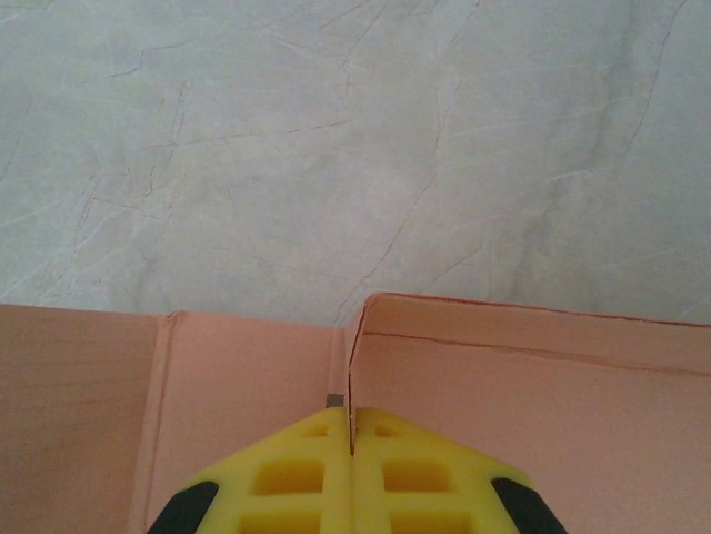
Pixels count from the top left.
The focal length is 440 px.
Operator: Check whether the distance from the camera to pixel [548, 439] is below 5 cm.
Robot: no
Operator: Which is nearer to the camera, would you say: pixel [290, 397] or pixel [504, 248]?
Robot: pixel [290, 397]
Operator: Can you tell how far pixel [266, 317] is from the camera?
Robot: around 12.9 cm
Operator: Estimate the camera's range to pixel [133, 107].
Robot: around 14.3 cm
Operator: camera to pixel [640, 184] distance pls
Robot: around 15.4 cm
